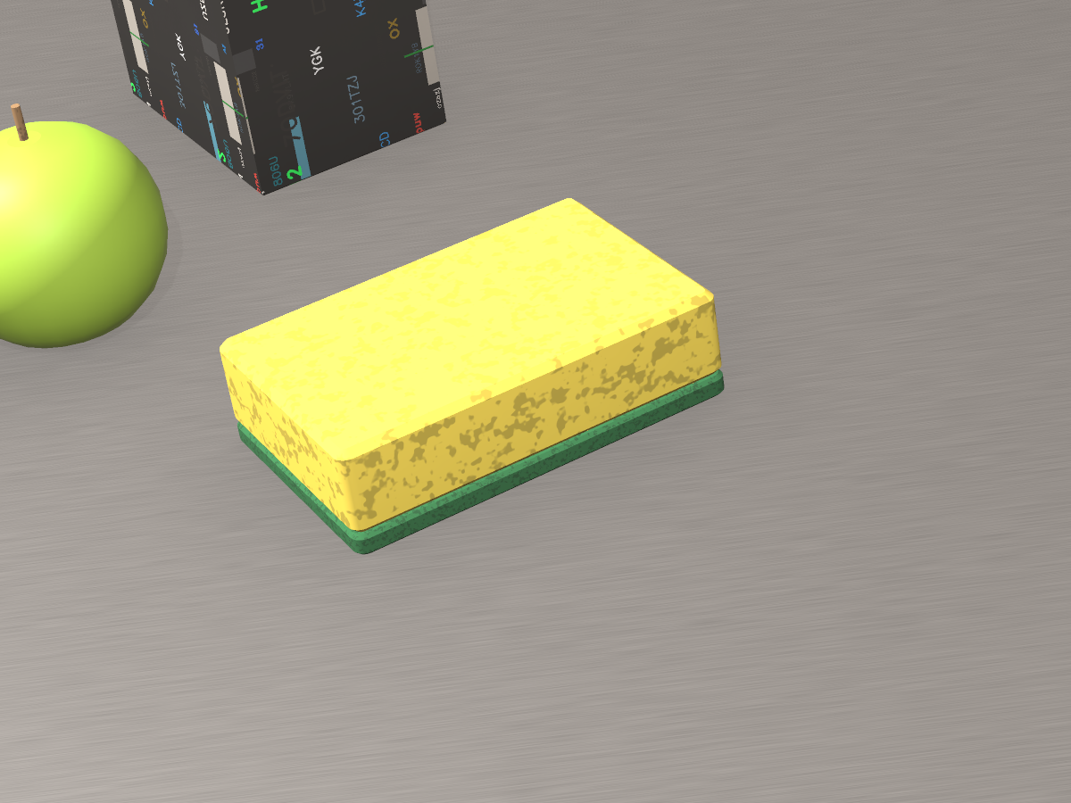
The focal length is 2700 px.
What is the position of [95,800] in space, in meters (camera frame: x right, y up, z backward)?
(-0.096, -0.087, -0.591)

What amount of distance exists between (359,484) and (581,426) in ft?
0.203

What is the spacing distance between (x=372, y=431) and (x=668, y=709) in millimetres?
105

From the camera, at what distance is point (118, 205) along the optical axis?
728mm

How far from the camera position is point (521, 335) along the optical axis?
26.40 inches

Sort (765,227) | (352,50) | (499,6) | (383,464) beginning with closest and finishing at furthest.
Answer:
(383,464)
(765,227)
(352,50)
(499,6)

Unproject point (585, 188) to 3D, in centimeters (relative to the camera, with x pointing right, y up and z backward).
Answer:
(1.5, 6.2, -79.3)

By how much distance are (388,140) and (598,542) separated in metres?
0.227

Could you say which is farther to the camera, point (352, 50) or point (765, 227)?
point (352, 50)

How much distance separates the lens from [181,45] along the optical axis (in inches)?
32.54

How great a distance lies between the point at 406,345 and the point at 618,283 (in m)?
0.057

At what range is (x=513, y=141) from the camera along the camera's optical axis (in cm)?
82.5

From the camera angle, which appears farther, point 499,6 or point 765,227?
point 499,6

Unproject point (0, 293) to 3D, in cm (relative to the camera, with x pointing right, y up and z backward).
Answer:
(-14.4, 2.9, -72.5)

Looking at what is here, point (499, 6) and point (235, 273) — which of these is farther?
point (499, 6)

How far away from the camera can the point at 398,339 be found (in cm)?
67.7

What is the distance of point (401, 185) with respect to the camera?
31.92 inches

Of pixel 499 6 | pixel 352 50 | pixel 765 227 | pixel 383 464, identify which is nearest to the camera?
pixel 383 464

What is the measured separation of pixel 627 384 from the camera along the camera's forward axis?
0.673m

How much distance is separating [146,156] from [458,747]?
0.320m

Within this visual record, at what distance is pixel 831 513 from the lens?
0.642 meters

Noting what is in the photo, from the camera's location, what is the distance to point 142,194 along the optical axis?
0.737m
